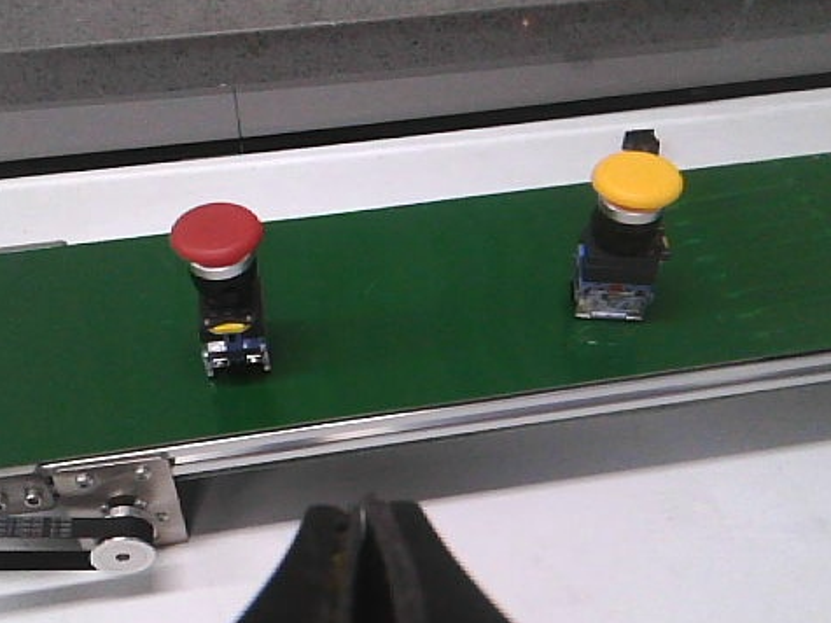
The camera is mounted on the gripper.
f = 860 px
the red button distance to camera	34.5 centimeters
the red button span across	3.6 centimeters
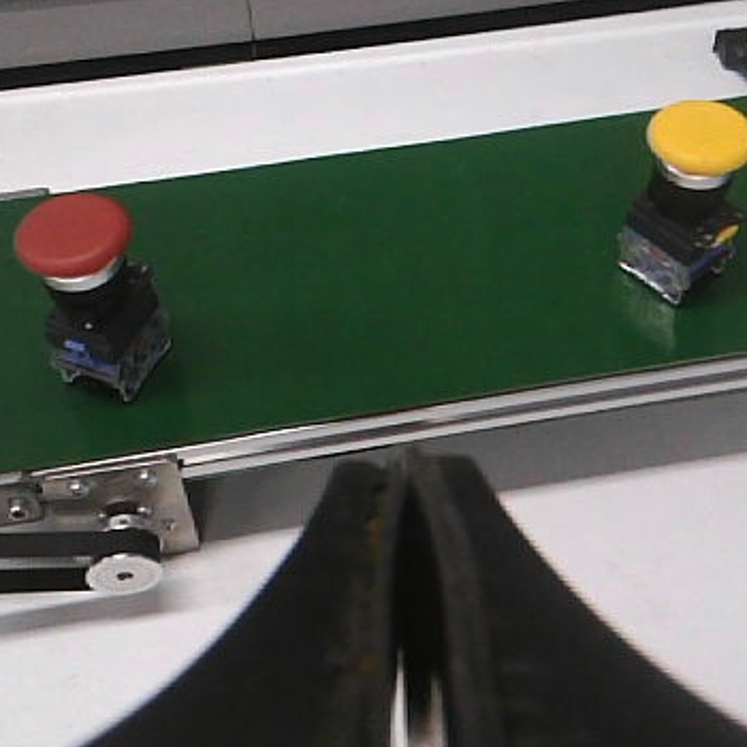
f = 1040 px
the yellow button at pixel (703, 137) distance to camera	37.7 centimeters
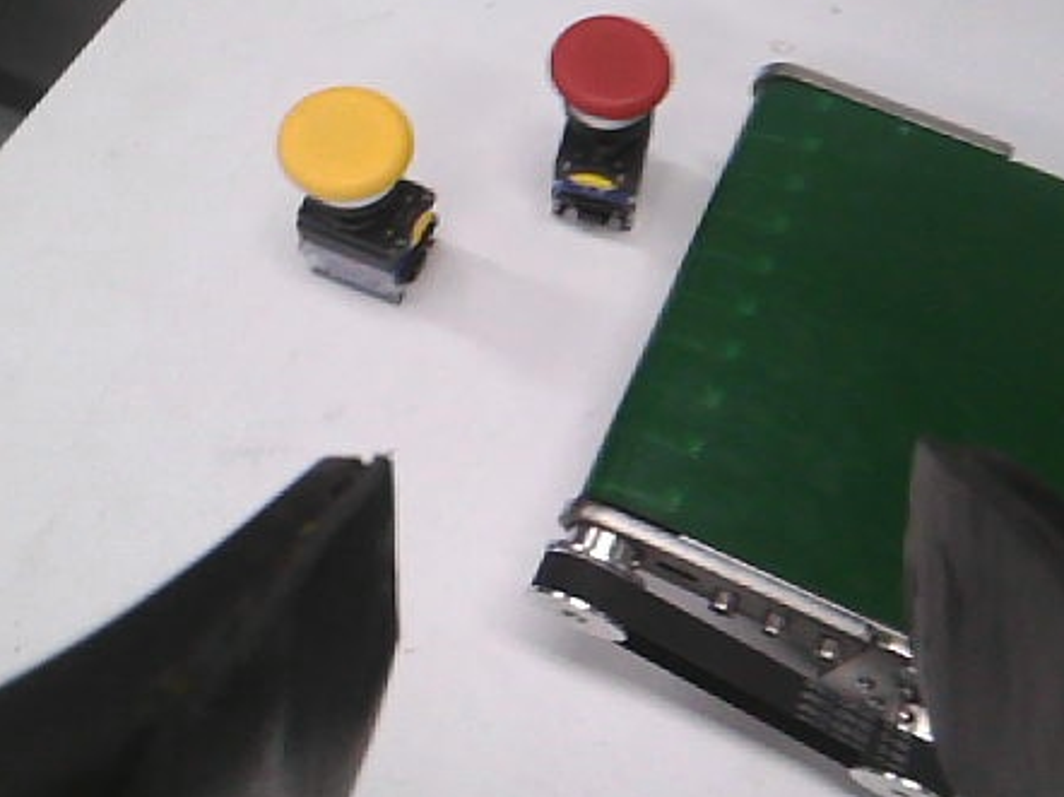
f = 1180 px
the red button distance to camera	36.4 centimeters
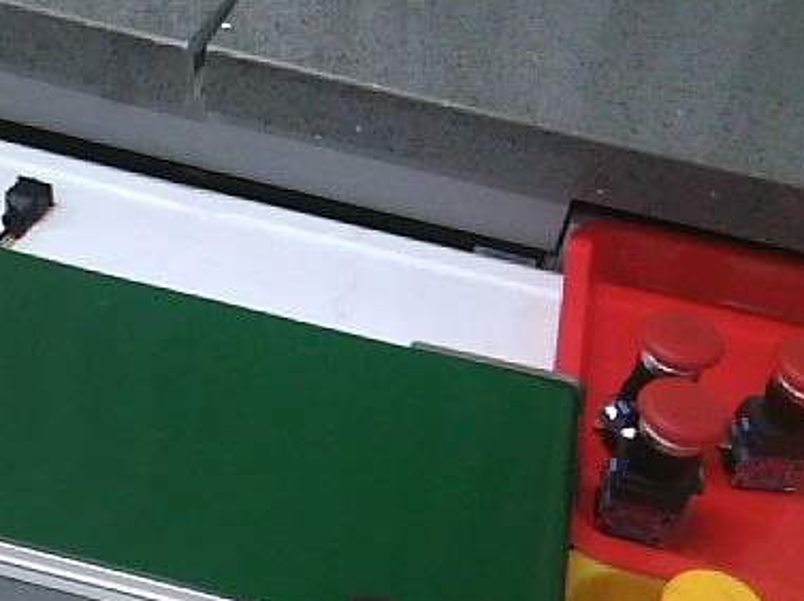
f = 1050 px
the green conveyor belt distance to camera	40.7 centimeters
